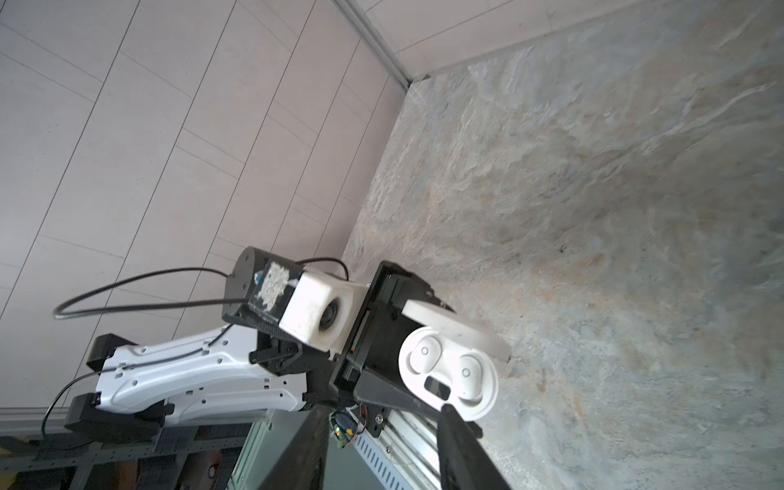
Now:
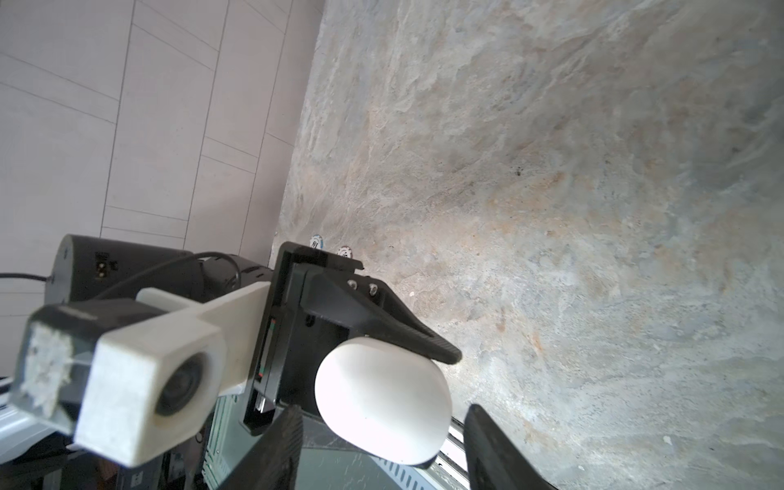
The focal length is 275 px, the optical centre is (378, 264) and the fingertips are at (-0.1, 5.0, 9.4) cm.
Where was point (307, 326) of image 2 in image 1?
[392, 320]
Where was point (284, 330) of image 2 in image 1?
[376, 318]
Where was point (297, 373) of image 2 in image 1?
[378, 354]
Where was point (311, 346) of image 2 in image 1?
[390, 337]
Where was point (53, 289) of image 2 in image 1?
[233, 281]
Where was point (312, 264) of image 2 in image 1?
[402, 275]
